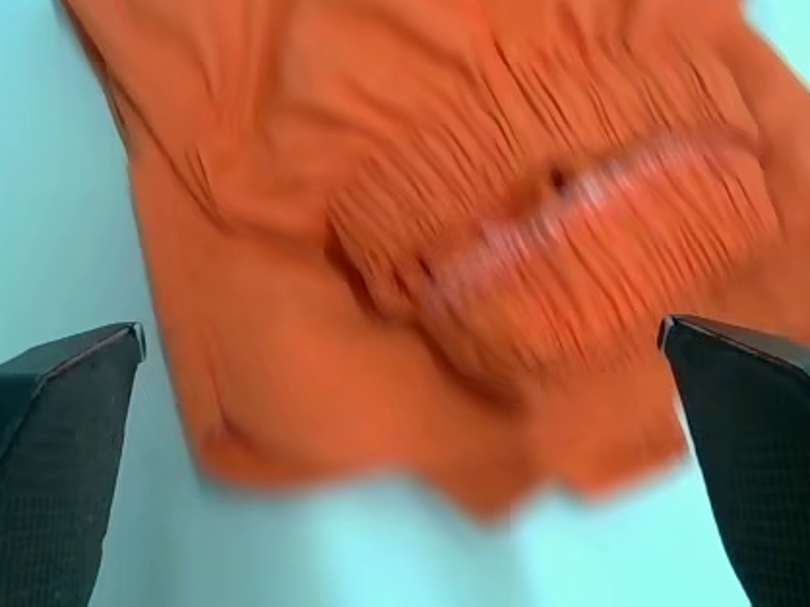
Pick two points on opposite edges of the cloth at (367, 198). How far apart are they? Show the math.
True size: about 16.8 cm
Edge pixels: (151, 280), (768, 48)
Size in pixels = sqrt((768 - 151)^2 + (280 - 48)^2) = 659 px
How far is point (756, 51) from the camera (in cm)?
19.9
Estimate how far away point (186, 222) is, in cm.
18.4
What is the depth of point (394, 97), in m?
0.177
